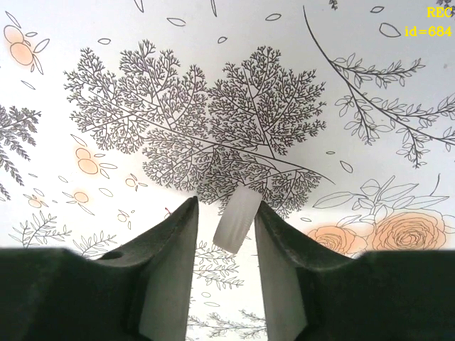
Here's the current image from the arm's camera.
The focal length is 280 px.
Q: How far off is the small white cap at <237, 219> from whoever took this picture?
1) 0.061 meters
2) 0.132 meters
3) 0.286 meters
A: 2
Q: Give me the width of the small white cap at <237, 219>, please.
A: 0.014 meters
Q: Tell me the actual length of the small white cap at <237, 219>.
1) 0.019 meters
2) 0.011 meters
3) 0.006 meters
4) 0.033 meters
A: 4
